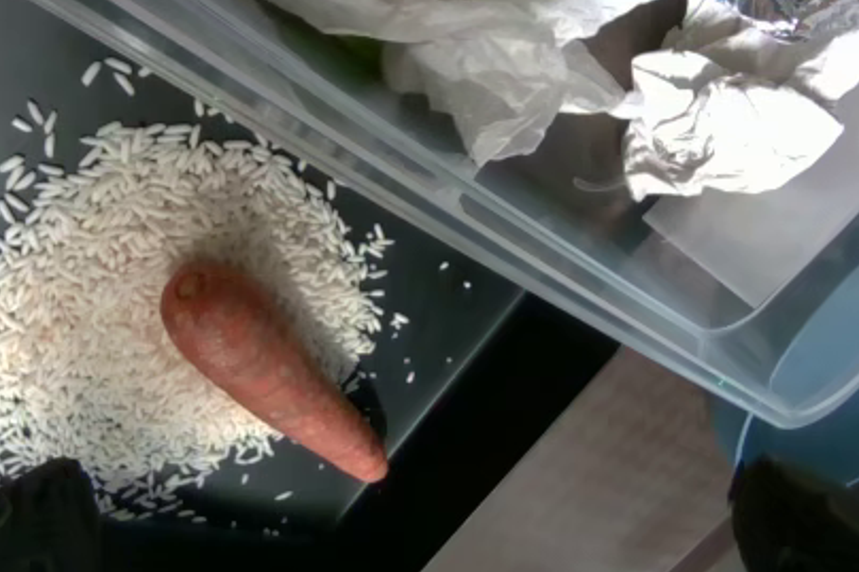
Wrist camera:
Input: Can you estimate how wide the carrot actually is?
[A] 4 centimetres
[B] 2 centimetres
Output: B
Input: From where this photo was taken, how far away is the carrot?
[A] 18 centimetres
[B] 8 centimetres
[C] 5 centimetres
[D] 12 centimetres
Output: A
